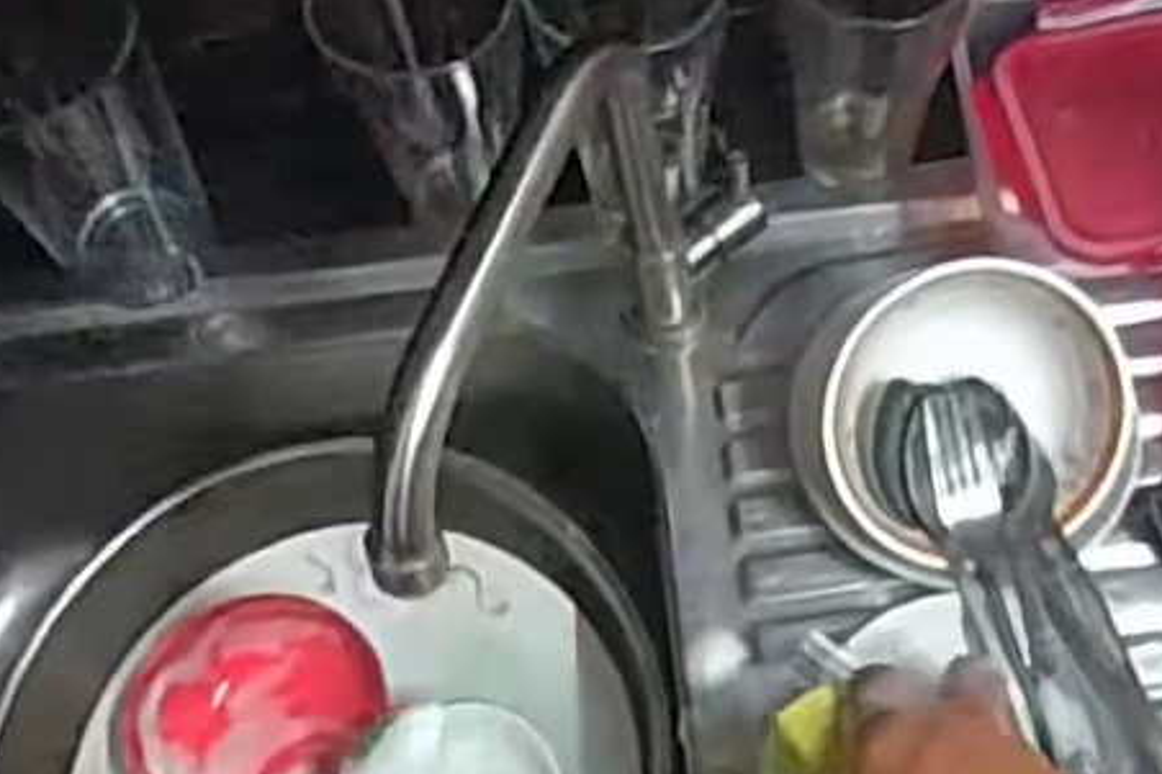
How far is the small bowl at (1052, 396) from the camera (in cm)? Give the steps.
Endpoints: (789, 421), (1139, 421)
Actual size ≈ 14.6 cm
Size in the image = 1139 - 789 = 350 px
Focal length ≈ 1530 px
Distance = focal length * actual size / size in the image = 1530 * 14.6 / 350 = 63.8 cm
